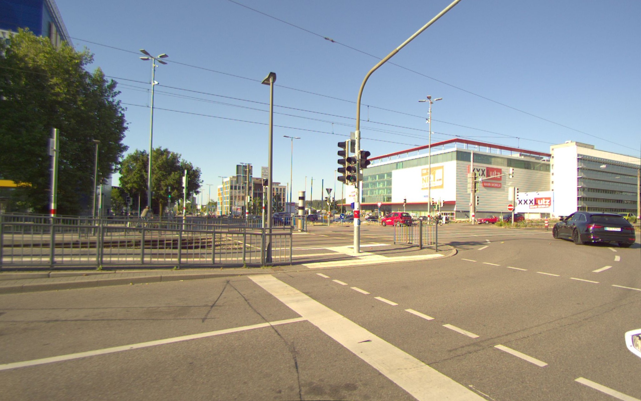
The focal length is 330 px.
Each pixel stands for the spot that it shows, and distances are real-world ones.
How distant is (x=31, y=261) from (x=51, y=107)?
3067 centimetres

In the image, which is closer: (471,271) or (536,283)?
(536,283)

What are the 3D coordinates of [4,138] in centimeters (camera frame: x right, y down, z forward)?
(-2411, -470, 2491)

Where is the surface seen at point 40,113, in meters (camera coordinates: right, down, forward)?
(-24.15, -7.33, 28.06)

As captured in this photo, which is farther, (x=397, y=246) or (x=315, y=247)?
(x=397, y=246)

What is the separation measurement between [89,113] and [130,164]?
20792 millimetres

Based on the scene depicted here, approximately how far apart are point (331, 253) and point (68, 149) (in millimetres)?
29011

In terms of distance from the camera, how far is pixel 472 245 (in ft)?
40.8

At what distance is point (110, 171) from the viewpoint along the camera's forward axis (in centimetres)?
3511

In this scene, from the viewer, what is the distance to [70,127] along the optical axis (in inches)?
1136

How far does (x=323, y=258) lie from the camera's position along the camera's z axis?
354 inches

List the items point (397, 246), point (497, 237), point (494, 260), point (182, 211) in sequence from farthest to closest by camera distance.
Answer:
point (182, 211) > point (497, 237) > point (397, 246) > point (494, 260)

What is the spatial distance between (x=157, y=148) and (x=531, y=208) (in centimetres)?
7515

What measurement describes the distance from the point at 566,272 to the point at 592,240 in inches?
374

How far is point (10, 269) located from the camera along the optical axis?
18.9 feet

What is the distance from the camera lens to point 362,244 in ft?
39.2

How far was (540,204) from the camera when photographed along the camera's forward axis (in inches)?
2768

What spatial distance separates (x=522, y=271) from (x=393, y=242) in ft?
17.2

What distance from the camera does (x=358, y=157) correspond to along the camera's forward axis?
34.0 ft

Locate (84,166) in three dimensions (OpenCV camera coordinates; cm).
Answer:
(-2158, -315, 2979)

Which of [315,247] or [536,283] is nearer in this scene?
[536,283]

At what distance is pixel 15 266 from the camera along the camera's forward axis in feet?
19.6

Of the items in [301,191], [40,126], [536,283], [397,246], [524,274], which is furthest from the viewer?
[40,126]
